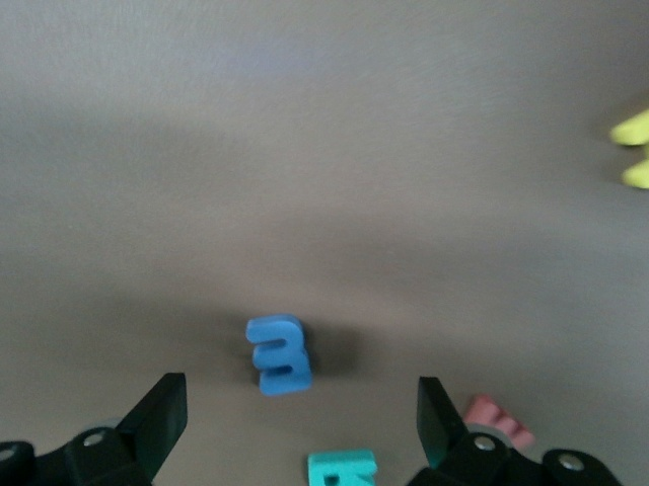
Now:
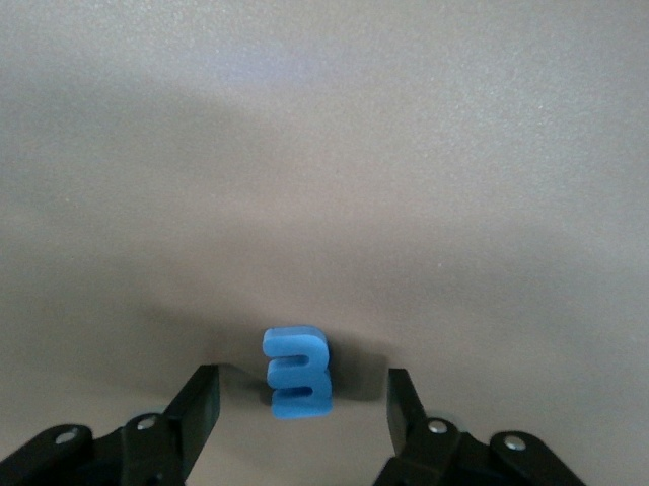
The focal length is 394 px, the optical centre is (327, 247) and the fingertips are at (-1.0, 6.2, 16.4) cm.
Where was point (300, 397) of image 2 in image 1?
[283, 375]
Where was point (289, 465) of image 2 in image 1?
[278, 432]
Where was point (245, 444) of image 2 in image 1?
[238, 416]
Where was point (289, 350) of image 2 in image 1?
[270, 334]
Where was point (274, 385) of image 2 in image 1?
[259, 366]
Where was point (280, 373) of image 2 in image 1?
[264, 356]
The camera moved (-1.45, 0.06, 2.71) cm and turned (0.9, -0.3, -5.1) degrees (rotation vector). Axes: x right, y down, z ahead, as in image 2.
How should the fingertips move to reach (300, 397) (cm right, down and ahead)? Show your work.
Same point in image 1: (283, 375)
Lens distortion: small
With the camera's turn undone = (283, 375) rotated by (-0.9, 0.3, 5.1) degrees = (273, 377)
Parallax in x = 273 - 300 = -27 px
Pixels from centre = 273 - 327 = -54 px
Depth = (focal length · move right - pixels from centre · move ahead) / parallax = (394 · (-1.45) - (-54) · 2.71) / (-27) = (-571.3 - (-146.34)) / (-27) = -424.96 / (-27) = 15.7 cm
Right of the camera = (x - centre x) · depth / focal length = (300 - 327) · 15.7 / 394 = -1.1 cm
Down from the camera = (y - centre y) · depth / focal length = (397 - 247) · 15.7 / 394 = 6.0 cm
From the fingertips = (right, down, depth) - fingertips = (-1.1, 6.0, 15.7) - (-1.0, 6.2, 16.4) = (-0.1, -0.2, -0.7) cm
Between the fingers? yes
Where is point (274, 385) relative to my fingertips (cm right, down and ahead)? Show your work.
Same point in image 1: (259, 366)
Lens distortion: small
With the camera's turn undone = (259, 366) rotated by (-0.9, 0.3, 5.1) degrees = (250, 366)
Parallax in x = 250 - 274 = -24 px
Pixels from centre = 250 - 327 = -77 px
Depth = (focal length · move right - pixels from centre · move ahead) / parallax = (394 · (-1.45) - (-77) · 2.71) / (-24) = (-571.3 - (-208.67)) / (-24) = -362.63 / (-24) = 15.1 cm
Right of the camera = (x - centre x) · depth / focal length = (274 - 327) · 15.1 / 394 = -2.0 cm
Down from the camera = (y - centre y) · depth / focal length = (385 - 247) · 15.1 / 394 = 5.3 cm
From the fingertips = (right, down, depth) - fingertips = (-2.0, 5.3, 15.1) - (-1.0, 6.2, 16.4) = (-1.0, -0.9, -1.3) cm
Between the fingers? maybe
